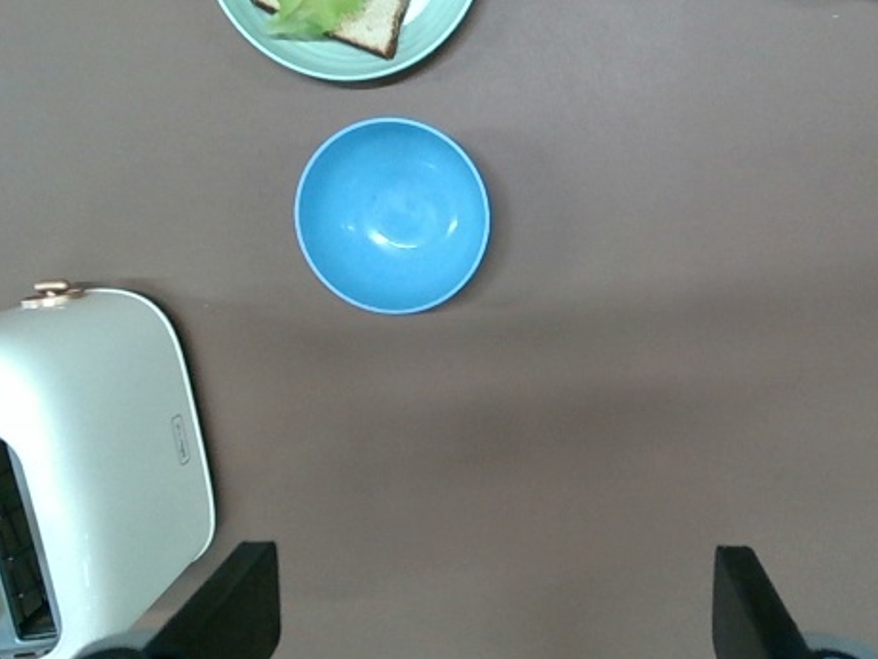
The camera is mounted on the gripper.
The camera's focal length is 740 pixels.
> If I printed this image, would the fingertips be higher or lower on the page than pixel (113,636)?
In the image, the fingertips appear higher than pixel (113,636).
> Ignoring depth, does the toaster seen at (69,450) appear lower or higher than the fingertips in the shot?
In the shot, the toaster seen at (69,450) appears higher than the fingertips.
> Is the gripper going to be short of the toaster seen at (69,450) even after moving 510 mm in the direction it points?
Nope.
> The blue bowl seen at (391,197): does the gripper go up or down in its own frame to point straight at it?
Move the gripper up.
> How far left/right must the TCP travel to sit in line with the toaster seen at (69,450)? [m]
About 0.273 m left.
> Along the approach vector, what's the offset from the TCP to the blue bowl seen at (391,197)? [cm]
39.3 cm in the pointing direction.
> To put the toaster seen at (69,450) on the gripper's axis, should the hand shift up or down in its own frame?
It's down.
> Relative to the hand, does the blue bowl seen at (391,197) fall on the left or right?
I'd say left.
